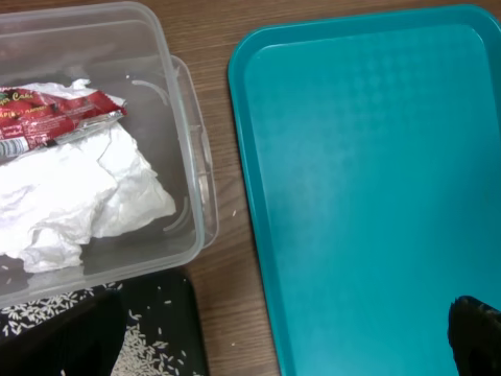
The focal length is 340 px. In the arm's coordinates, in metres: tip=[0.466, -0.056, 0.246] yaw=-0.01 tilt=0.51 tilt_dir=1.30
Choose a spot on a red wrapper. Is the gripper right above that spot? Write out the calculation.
Red wrapper: pixel (31, 115)
Where the gripper would land: (252, 231)
Offset right in the picture ≈ -0.188 m
Offset up in the picture ≈ 0.099 m
Picture right, in the arm's axes = (cos(yaw), sin(yaw)) = (cos(-0.01), sin(-0.01)) = (1.000, -0.010)
Picture up, in the arm's axes = (-sin(yaw), cos(yaw)) = (0.010, 1.000)
Move = offset right * picture right + offset up * picture up = -0.188 * (1.000, -0.010) + 0.099 * (0.010, 1.000) = (-0.187, 0.101) m
New position = tip + move = (0.466, -0.056) + (-0.187, 0.101) = (0.279, 0.045) m
Length of the move = sqrt((-0.187)^2 + 0.101^2) = 0.213 m
Lined up (within 0.02 m)? 0.213 >= 0.02, so no
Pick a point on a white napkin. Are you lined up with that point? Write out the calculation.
White napkin: pixel (58, 204)
Where the gripper would land: (252, 231)
Offset right in the picture ≈ -0.167 m
Offset up in the picture ≈ 0.024 m
Picture right, in the arm's axes = (cos(yaw), sin(yaw)) = (cos(-0.01), sin(-0.01)) = (1.000, -0.010)
Picture up, in the arm's axes = (-sin(yaw), cos(yaw)) = (0.010, 1.000)
Move = offset right * picture right + offset up * picture up = -0.167 * (1.000, -0.010) + 0.024 * (0.010, 1.000) = (-0.167, 0.026) m
New position = tip + move = (0.466, -0.056) + (-0.167, 0.026) = (0.299, -0.030) m
Length of the move = sqrt((-0.167)^2 + 0.026^2) = 0.169 m
Lined up (within 0.02 m)? 0.169 >= 0.02, so no
